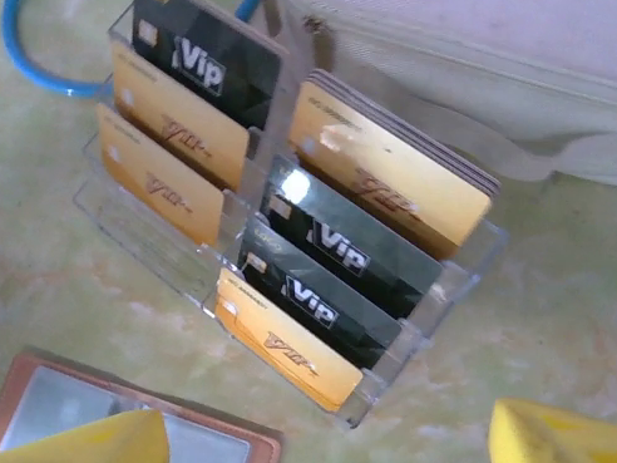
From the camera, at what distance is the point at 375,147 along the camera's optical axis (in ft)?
0.621

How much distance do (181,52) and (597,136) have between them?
204 millimetres

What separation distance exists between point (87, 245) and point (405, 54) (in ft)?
0.711

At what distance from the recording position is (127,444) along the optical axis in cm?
7.7

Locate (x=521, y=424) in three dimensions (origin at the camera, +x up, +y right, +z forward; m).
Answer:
(-0.032, 0.035, 0.078)

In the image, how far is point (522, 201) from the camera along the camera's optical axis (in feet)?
0.956

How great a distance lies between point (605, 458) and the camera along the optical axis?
0.069m

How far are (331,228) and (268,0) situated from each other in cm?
13.0

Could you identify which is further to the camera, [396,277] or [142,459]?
[396,277]

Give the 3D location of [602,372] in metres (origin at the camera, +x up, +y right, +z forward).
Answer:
(-0.076, 0.160, 0.259)

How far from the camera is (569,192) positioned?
0.954ft

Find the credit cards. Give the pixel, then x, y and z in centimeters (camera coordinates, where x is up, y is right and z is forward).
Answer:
(312, 300), at (-3.2, 0.2, 23.0)

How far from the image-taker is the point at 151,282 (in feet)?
0.959

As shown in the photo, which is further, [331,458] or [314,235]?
[331,458]

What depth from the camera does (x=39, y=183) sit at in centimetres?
31.7

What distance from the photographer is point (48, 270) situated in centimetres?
29.9

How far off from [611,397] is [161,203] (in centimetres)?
26.3

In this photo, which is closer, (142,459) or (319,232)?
(142,459)
